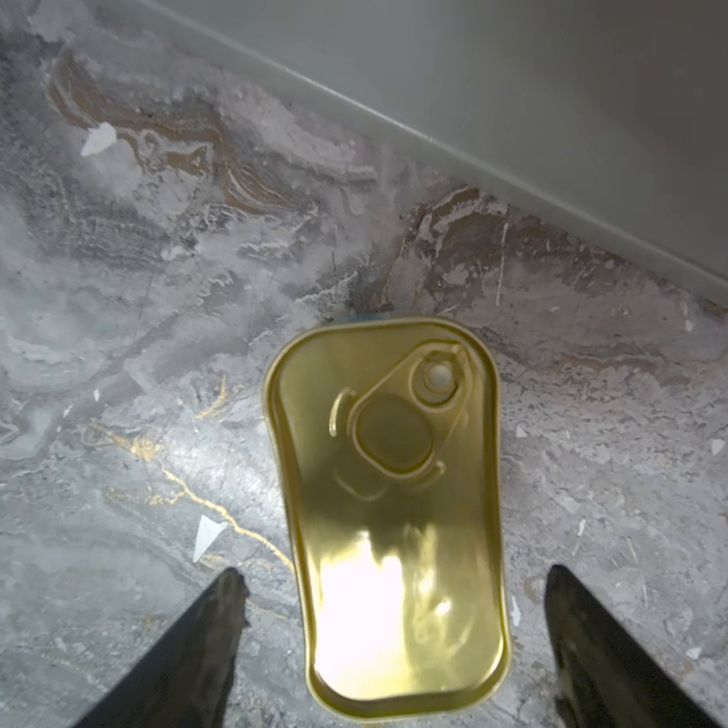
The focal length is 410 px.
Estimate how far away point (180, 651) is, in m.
0.068
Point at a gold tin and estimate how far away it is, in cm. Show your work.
Position in the image: (379, 392)
Endpoints: (288, 530), (499, 505)
Span in pixels = sqrt((499 - 288)^2 + (530 - 505)^2) = 212 px
Actual span ≈ 5.2 cm
Depth = focal length * actual span / span in pixels = 410 * 5.2 / 212 = 10.1 cm
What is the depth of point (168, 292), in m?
0.138
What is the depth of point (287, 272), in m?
0.138
